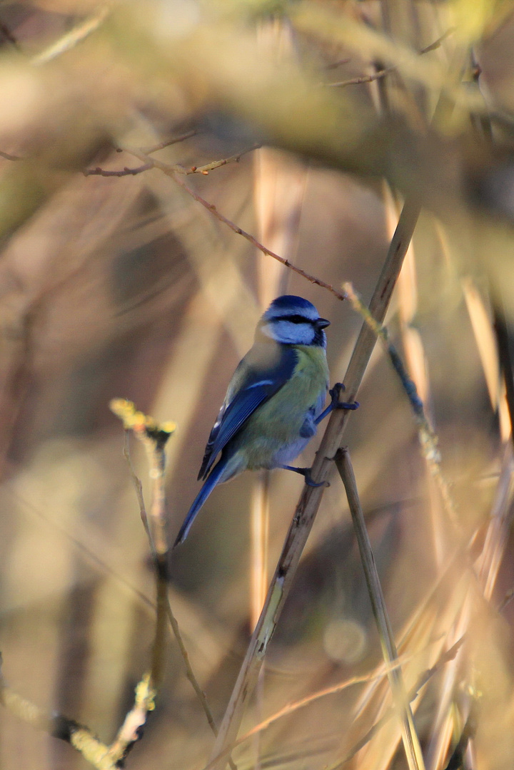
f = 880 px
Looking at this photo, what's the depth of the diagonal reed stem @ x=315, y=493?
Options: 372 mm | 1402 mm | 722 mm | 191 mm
372 mm
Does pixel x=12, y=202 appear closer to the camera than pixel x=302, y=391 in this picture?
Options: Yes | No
Yes
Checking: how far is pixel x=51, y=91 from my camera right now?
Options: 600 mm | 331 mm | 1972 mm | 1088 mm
331 mm
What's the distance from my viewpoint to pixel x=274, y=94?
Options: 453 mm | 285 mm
285 mm
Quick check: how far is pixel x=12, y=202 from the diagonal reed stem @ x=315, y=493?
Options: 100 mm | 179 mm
179 mm
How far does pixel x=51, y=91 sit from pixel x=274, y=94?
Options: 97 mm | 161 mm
97 mm
